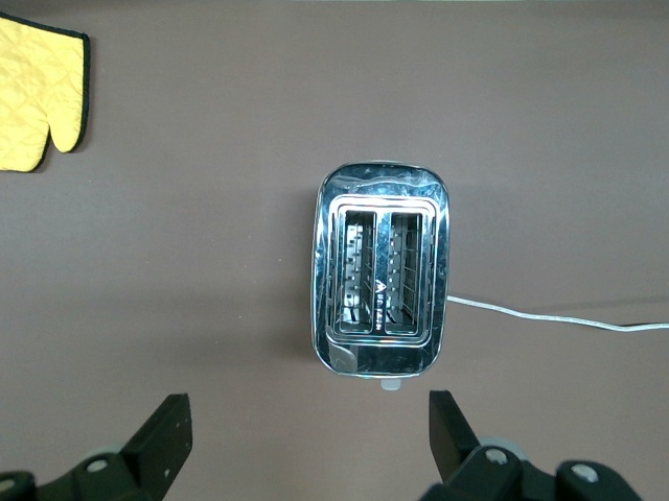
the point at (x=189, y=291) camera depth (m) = 0.639
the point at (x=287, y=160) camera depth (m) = 0.630
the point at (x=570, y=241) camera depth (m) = 0.639
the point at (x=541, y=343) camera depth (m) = 0.647
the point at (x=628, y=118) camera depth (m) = 0.631
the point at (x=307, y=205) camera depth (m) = 0.633
